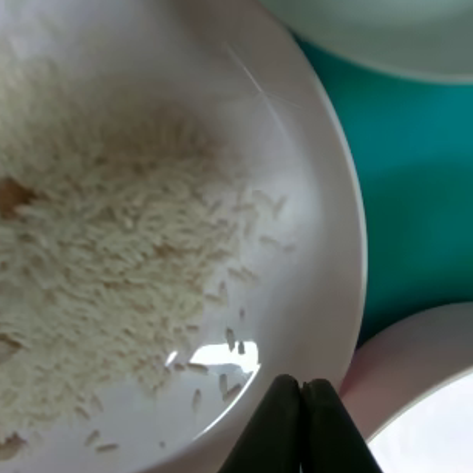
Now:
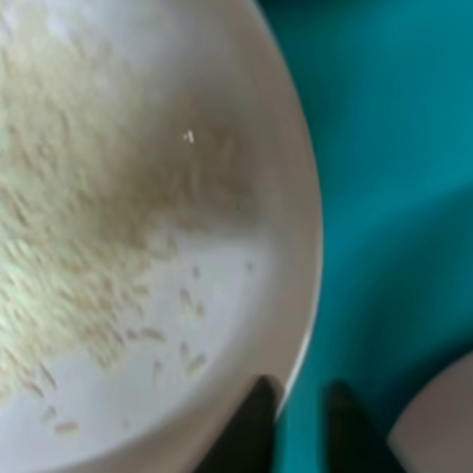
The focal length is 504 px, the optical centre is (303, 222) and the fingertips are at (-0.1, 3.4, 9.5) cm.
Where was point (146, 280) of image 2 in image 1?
[197, 320]
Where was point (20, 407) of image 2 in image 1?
[67, 430]
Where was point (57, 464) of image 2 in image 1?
out of view
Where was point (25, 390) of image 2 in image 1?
[74, 415]
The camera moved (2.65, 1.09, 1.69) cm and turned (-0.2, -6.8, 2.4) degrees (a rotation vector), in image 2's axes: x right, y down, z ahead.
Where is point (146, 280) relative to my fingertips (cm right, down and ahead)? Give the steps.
Same point in image 1: (197, 320)
Lens distortion: small
With the camera's turn undone = (197, 320) rotated by (0.2, 6.8, -2.4) degrees = (262, 320)
Disparity in x = 262 - 146 = 116 px
Pixels from centre = 262 - 303 = -41 px
Depth = (focal length · move right - pixels from centre · move ahead) / disparity = (504 · 2.65 - (-41) · 1.69) / 116 = (1335.6 - (-69.29)) / 116 = 1404.89 / 116 = 12.1 cm
Right of the camera = (x - centre x) · depth / focal length = (146 - 303) · 12.1 / 504 = -3.8 cm
Down from the camera = (y - centre y) · depth / focal length = (280 - 222) · 12.1 / 504 = 1.4 cm
Offset = (right, down, depth) - fingertips = (-3.8, 1.4, 12.1) - (-0.1, 3.4, 9.5) = (-3.7, -2.0, 2.6) cm
Between the fingers? no
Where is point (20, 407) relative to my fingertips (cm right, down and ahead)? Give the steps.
Same point in image 1: (67, 430)
Lens distortion: small
With the camera's turn undone = (67, 430) rotated by (0.2, 6.8, -2.4) degrees = (145, 427)
Disparity in x = 145 - 20 = 125 px
Pixels from centre = 145 - 303 = -158 px
Depth = (focal length · move right - pixels from centre · move ahead) / disparity = (504 · 2.65 - (-158) · 1.69) / 125 = (1335.6 - (-267.02)) / 125 = 1602.62 / 125 = 12.8 cm
Right of the camera = (x - centre x) · depth / focal length = (20 - 303) · 12.8 / 504 = -7.2 cm
Down from the camera = (y - centre y) · depth / focal length = (407 - 222) · 12.8 / 504 = 4.7 cm
Offset = (right, down, depth) - fingertips = (-7.2, 4.7, 12.8) - (-0.1, 3.4, 9.5) = (-7.1, 1.3, 3.3) cm
Between the fingers? no
